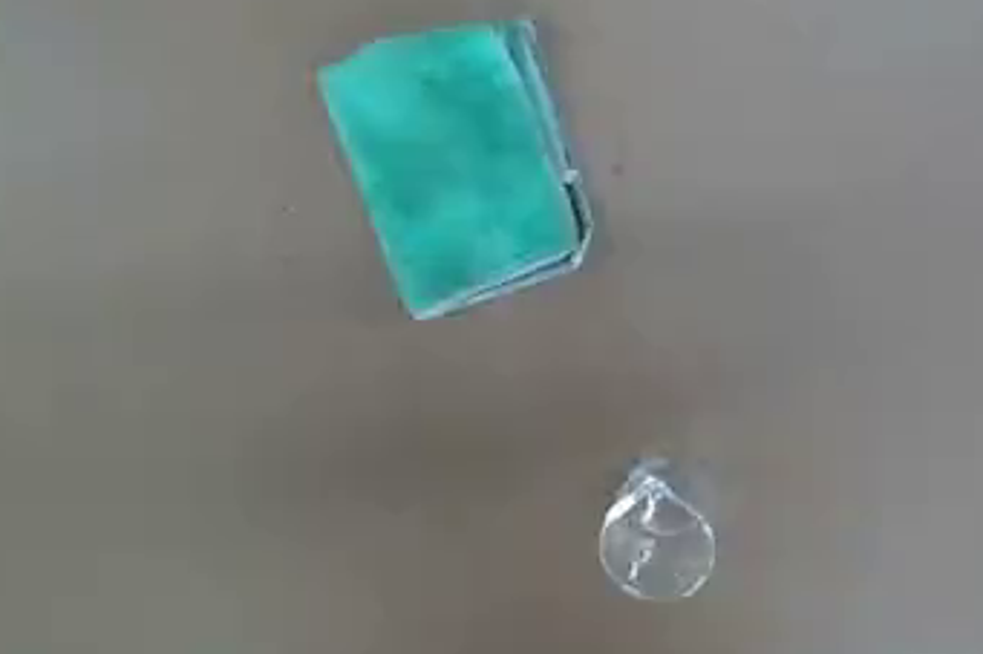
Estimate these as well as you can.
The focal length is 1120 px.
the green sponge measured width (metres) = 0.11
the green sponge depth estimate (metres) = 0.60
